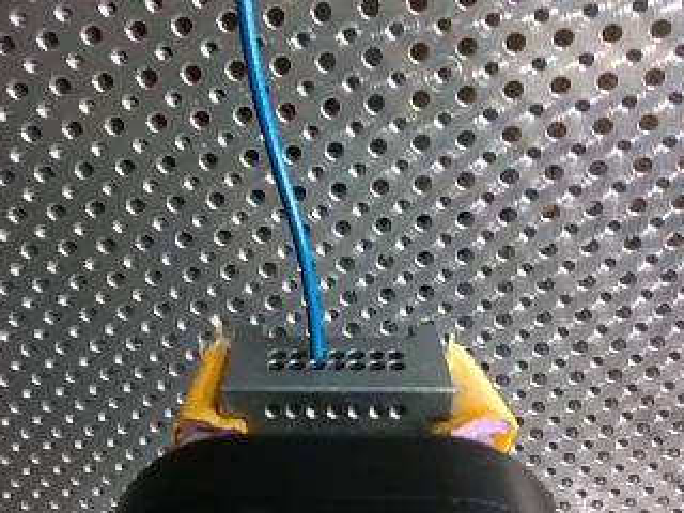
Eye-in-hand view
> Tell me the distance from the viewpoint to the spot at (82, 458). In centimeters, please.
39.0cm
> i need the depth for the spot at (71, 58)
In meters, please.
0.285m
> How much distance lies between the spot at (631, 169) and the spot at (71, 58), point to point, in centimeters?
25.7cm
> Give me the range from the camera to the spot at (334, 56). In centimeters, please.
28.2cm
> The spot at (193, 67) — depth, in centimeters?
29.1cm
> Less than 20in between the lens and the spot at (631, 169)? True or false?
true
